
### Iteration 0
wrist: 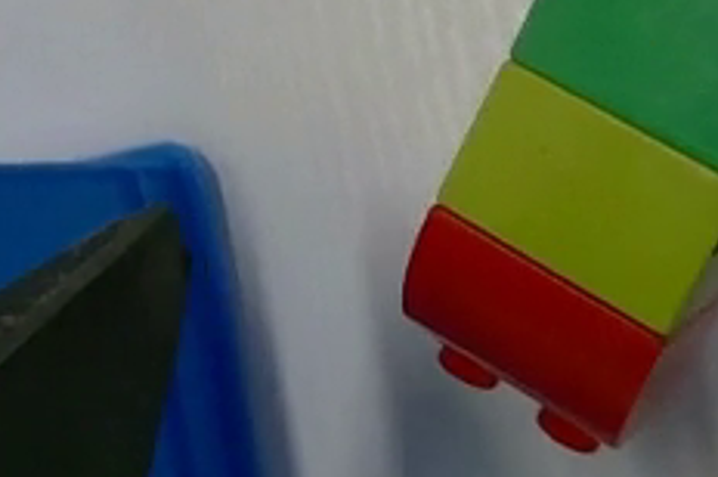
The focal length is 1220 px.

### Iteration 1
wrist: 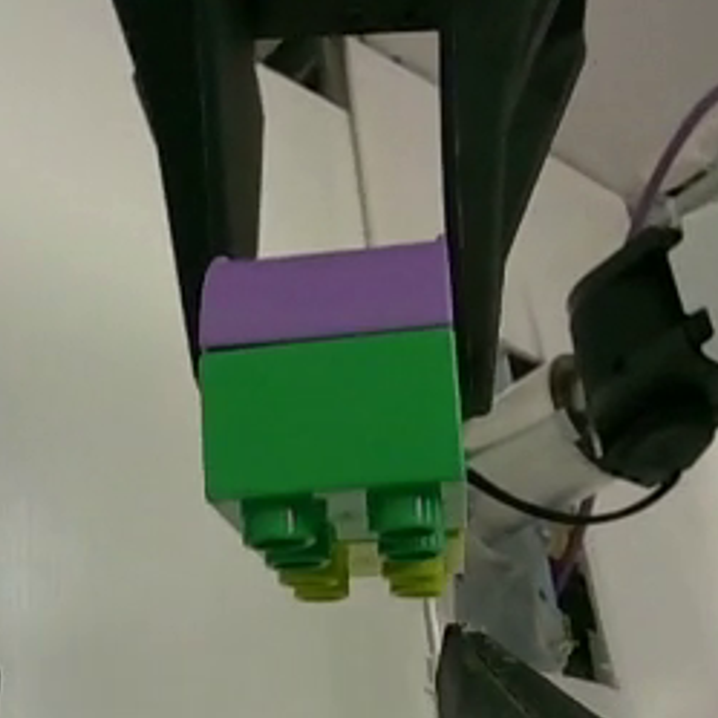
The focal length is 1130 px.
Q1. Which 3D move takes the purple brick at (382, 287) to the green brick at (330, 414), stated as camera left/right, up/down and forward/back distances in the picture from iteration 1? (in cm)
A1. 0.7 left, 1.7 down, 0.8 back

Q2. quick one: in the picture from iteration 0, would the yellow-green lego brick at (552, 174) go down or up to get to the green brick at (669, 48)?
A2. up

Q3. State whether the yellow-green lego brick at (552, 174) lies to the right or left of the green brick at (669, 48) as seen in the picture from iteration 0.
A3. left

